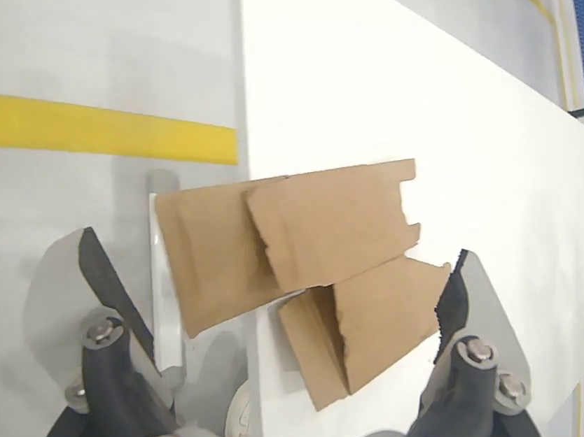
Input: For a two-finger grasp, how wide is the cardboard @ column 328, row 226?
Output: ~8 centimeters
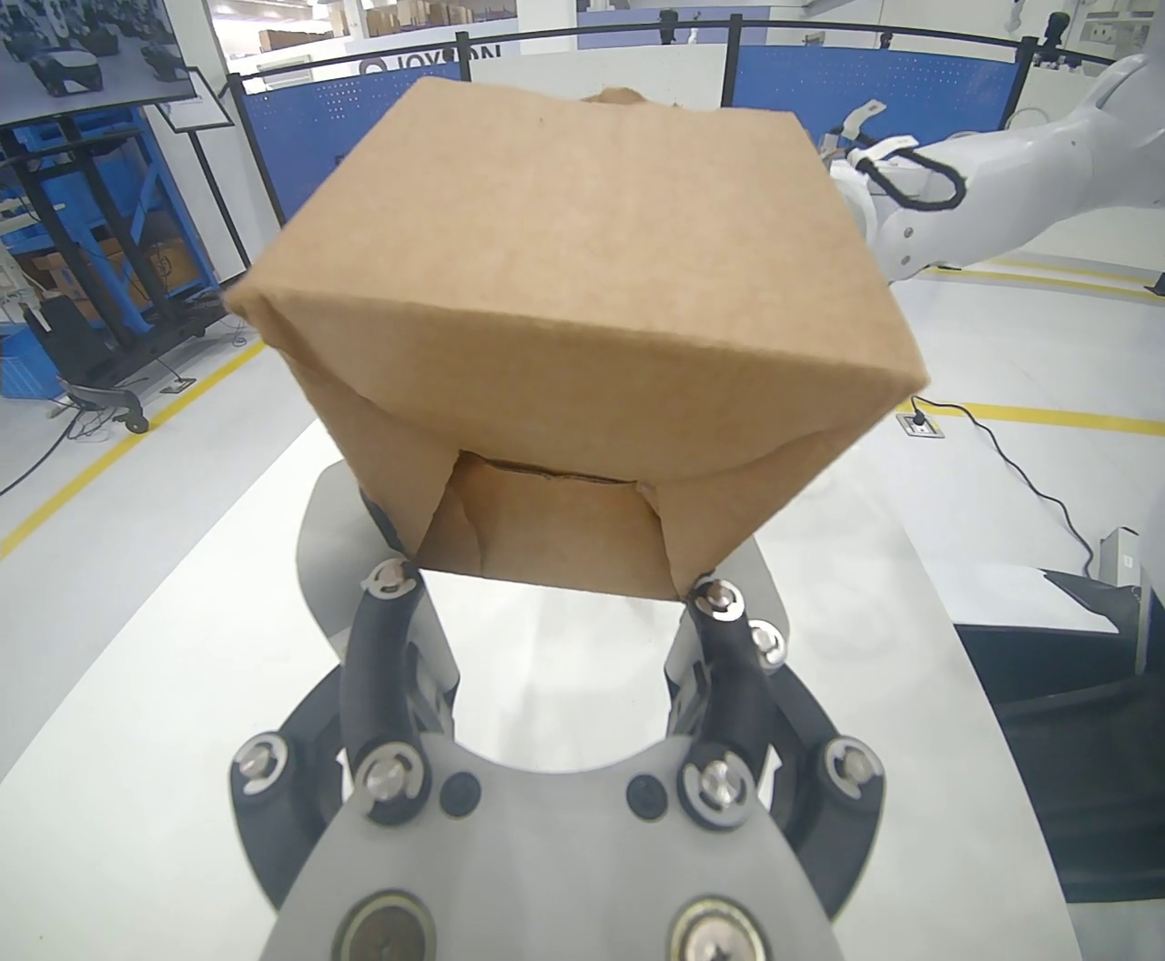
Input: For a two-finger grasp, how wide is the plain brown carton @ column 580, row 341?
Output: ~11 centimeters
